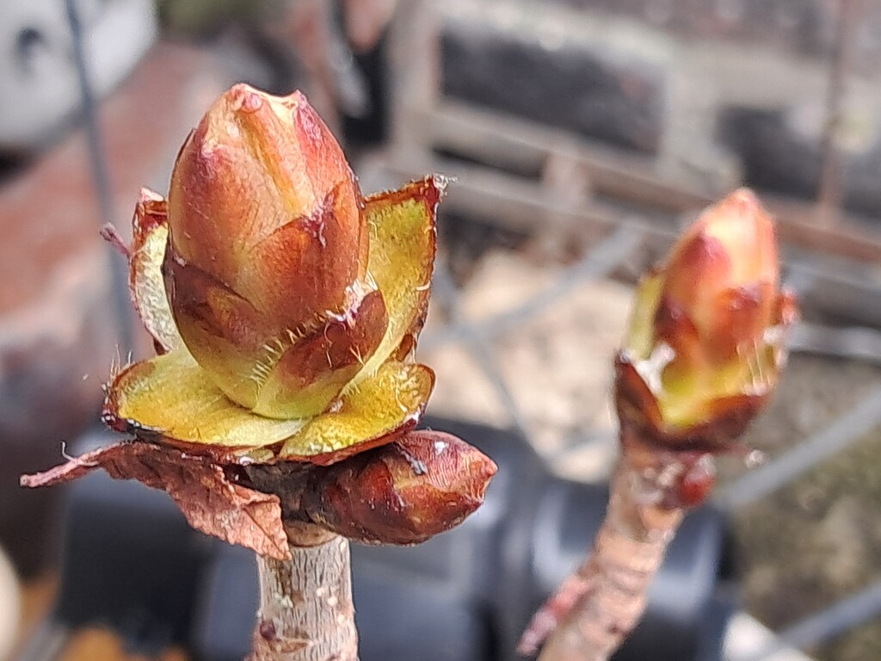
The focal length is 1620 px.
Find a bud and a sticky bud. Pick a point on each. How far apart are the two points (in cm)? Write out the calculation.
Bud: pixel (275, 293), depth: about 11.6 cm
Sticky bud: pixel (708, 328), depth: about 14.0 cm
Gap in the image plane: about 3.5 cm
Depth gap = 14.0 - 11.6 = 2.4 cm
Distance = sqrt(gap in the image plane^2 + depth gap^2) = sqrt(3.5^2 + 2.4^2) = 4.2 cm
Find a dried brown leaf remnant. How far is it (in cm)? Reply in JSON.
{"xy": [187, 491], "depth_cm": 12.1}
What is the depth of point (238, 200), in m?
0.114
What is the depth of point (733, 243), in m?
0.142
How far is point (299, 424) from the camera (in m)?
0.123
